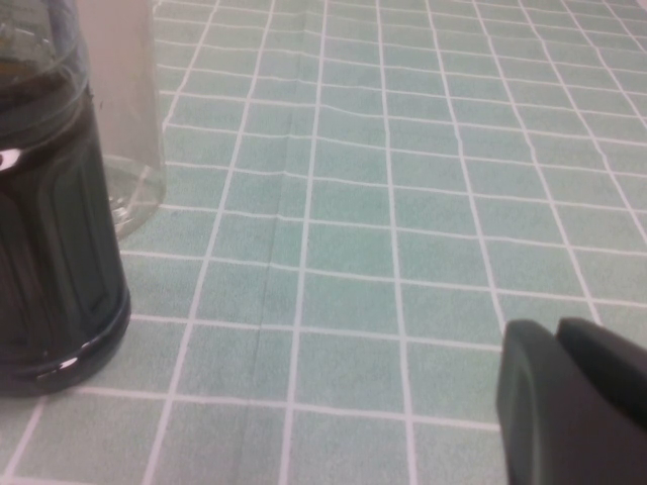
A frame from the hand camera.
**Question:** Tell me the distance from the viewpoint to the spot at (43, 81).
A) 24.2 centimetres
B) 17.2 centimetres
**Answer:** B)

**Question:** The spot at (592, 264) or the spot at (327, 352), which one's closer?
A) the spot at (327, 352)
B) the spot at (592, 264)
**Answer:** A)

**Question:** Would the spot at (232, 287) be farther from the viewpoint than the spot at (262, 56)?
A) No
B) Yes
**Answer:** A)

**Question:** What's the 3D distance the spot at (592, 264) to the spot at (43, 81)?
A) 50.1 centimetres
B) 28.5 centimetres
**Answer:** B)

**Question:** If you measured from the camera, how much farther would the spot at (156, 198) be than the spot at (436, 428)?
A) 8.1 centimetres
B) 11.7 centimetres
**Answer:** A)

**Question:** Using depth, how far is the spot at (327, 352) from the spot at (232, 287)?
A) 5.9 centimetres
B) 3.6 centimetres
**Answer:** A)

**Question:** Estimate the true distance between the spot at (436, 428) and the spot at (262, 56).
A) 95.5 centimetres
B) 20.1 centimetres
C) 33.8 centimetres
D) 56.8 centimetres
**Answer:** C)

